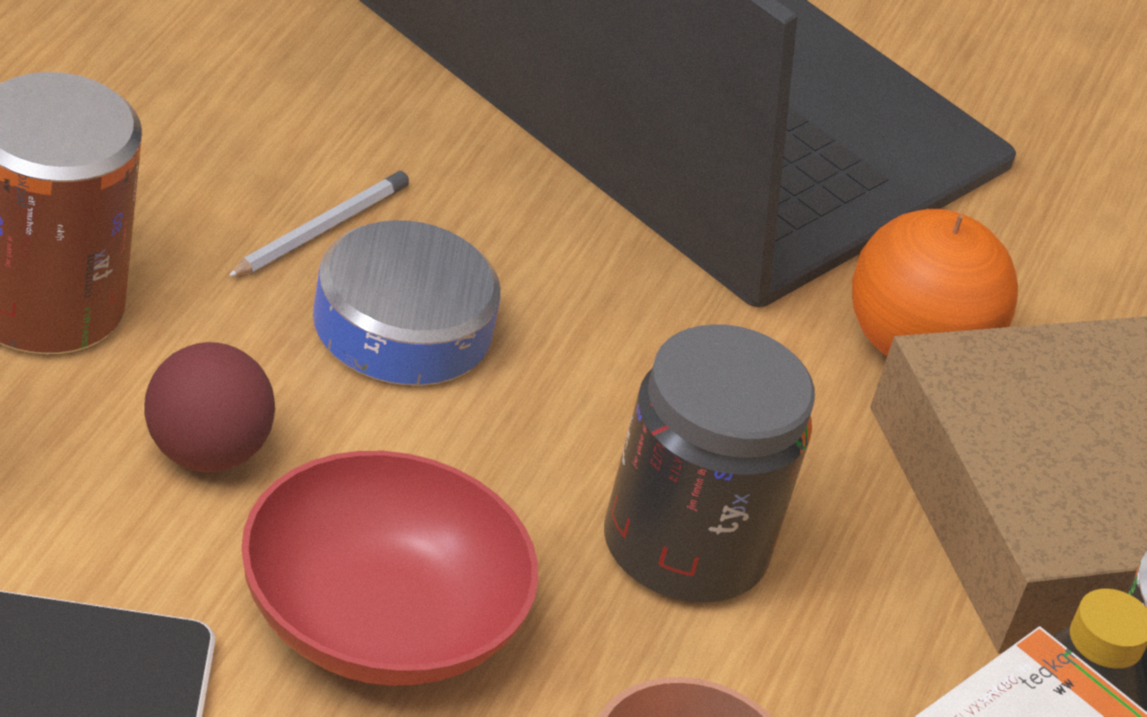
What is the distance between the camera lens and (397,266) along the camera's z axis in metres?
1.320

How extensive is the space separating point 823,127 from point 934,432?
257 mm

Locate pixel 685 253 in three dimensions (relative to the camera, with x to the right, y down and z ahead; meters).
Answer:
(0.056, -0.052, 1.415)

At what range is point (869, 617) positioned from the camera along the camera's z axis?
1.257 meters

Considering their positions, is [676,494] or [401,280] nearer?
[676,494]

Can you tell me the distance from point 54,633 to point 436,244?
28.6 cm

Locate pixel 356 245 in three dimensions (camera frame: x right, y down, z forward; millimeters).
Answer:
(-101, -53, 1326)

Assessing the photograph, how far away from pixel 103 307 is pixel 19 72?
20.7 cm

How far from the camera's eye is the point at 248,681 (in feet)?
3.827

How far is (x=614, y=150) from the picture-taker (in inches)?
55.56

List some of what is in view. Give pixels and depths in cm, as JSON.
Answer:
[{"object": "jar", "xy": [710, 462], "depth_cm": 118.4}, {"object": "bowl", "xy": [388, 566], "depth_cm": 122.2}]

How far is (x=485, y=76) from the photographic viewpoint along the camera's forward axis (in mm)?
1468

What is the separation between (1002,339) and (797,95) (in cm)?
23.5

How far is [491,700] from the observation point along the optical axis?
1.182 m

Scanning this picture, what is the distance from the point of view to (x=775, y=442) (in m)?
1.182

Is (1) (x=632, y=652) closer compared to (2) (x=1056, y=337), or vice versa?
(1) (x=632, y=652)

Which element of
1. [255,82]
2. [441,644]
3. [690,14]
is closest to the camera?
[441,644]

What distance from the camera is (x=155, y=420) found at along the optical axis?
122.1 cm
